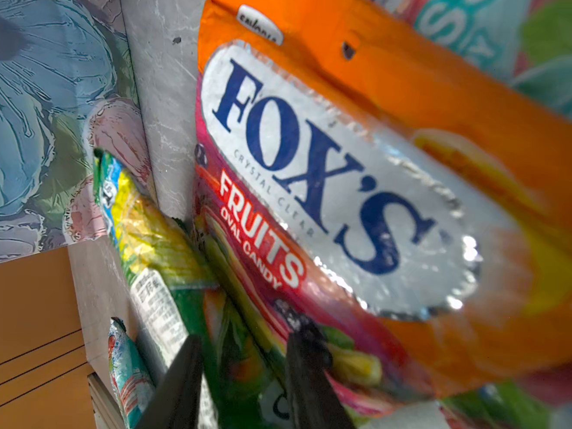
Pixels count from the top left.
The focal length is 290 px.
gap fingertips the green packet = 1.4 inches.
